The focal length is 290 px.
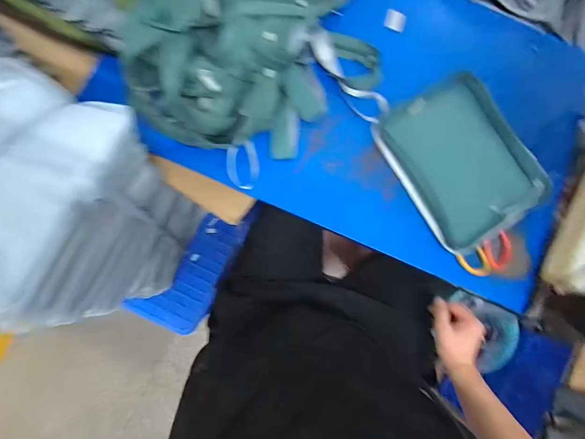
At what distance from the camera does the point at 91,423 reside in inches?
43.78

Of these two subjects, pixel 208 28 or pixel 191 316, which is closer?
pixel 208 28

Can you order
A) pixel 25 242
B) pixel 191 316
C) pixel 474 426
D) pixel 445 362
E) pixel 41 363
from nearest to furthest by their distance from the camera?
pixel 25 242, pixel 474 426, pixel 445 362, pixel 191 316, pixel 41 363

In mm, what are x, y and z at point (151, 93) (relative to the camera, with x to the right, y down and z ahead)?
(-238, -212, 494)

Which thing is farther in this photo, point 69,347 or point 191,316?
point 69,347

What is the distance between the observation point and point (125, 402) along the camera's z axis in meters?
1.195

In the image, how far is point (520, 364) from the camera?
90.4 cm

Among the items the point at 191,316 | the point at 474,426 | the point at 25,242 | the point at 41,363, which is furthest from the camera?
the point at 41,363

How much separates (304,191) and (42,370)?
1372mm

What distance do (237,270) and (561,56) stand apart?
804 mm

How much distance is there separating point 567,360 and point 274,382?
906 mm

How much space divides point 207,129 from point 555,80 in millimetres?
734

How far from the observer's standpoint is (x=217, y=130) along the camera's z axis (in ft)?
1.670

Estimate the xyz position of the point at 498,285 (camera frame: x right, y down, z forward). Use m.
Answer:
(0.384, 0.123, 0.547)

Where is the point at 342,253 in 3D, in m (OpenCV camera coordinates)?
(0.113, 0.076, 0.657)

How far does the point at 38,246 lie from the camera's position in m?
0.355

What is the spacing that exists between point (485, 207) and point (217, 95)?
1.654ft

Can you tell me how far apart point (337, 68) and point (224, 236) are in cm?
51.4

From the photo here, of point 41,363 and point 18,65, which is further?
point 41,363

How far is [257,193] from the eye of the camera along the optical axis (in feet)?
1.786

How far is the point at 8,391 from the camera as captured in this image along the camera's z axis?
1095 millimetres

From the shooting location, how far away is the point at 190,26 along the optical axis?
1.373 feet

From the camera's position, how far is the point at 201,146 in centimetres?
52.4
